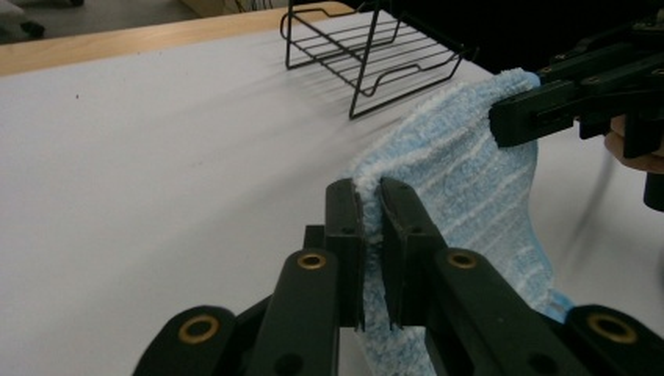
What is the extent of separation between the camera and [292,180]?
0.28 m

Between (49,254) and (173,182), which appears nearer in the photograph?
(49,254)

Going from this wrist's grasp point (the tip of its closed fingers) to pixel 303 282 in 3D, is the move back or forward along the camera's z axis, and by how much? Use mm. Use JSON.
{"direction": "back", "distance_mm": 50}

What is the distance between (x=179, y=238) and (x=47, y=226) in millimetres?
79

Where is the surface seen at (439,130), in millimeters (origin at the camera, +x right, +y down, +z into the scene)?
(45, -24, 142)

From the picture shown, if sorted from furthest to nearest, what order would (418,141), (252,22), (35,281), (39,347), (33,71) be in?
(252,22) → (33,71) → (35,281) → (39,347) → (418,141)

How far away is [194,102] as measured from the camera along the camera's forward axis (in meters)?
0.32

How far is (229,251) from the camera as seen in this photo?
22.4 centimetres

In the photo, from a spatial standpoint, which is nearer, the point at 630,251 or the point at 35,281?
the point at 35,281

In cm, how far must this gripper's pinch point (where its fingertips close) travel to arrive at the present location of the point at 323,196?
16.0

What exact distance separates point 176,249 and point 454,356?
197 mm

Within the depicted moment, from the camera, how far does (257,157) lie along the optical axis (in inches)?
11.32

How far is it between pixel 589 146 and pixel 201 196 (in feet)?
1.46

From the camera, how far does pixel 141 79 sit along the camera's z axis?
0.33 metres

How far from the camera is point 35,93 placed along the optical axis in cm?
28.7

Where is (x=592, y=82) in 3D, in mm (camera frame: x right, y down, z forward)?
(123, -50, 159)

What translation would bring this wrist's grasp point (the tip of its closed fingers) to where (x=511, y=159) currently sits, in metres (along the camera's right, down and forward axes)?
(0.081, -0.022, 0.059)

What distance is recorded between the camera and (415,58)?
19.01 inches

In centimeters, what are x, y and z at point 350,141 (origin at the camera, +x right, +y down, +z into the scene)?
(1.7, -4.5, 32.8)

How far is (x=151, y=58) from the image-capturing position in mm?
354

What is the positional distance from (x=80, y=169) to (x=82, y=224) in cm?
5.1

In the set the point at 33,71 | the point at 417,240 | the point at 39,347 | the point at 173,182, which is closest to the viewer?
the point at 417,240

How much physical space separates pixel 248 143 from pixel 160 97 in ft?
0.33

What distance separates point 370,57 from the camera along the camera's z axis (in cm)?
45.7

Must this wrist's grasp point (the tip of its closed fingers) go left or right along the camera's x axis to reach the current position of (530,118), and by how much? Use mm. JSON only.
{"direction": "right", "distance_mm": 86}

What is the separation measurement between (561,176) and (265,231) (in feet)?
1.03

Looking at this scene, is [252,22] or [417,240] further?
[252,22]
